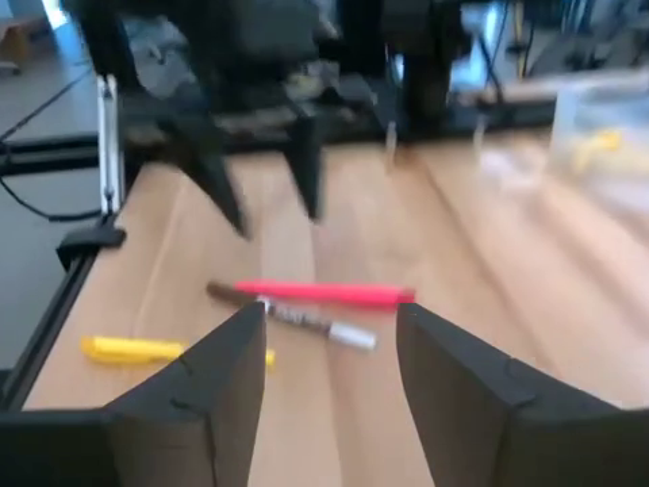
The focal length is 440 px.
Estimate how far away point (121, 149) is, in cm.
47.2
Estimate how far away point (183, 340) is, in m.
0.308
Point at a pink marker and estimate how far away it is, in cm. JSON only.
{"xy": [386, 296], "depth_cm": 32.3}
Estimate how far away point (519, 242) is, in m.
0.368
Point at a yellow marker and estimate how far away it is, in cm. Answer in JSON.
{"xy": [110, 351], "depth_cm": 29.1}
